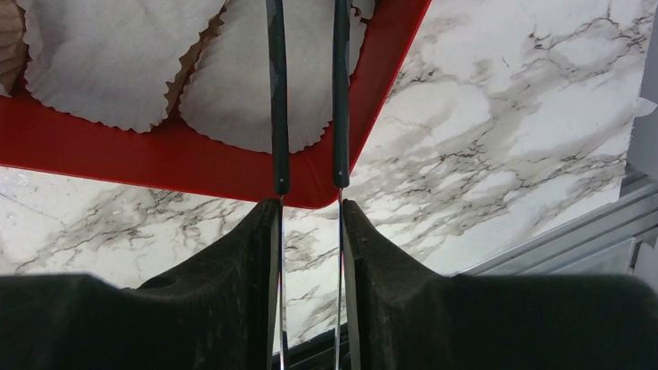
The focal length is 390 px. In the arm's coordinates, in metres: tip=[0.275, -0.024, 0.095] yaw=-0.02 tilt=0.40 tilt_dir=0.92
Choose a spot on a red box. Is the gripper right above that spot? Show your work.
Red box: at (4, 132)
Where the gripper would land: (280, 119)
Offset right in the image ≈ -0.108 m
Offset up in the image ≈ 0.030 m, after correcting for the viewing angle (in raw pixels, the point is below the landing spot)
Image right, in the arm's axes = (cos(yaw), sin(yaw)) = (cos(-0.02), sin(-0.02)) = (1.000, -0.020)
Image up, in the arm's axes = (-sin(yaw), cos(yaw)) = (0.020, 1.000)
Move = offset right × image right + offset up × image up = -0.108 × (1.000, -0.020) + 0.030 × (0.020, 1.000) = (-0.107, 0.032) m
New position = tip + move = (0.275, -0.024) + (-0.107, 0.032) = (0.168, 0.008) m
Length of the move = √((-0.107)² + 0.032²) = 0.112 m
Lined up (within 0.02 m)? 0.112 ≥ 0.02, so no
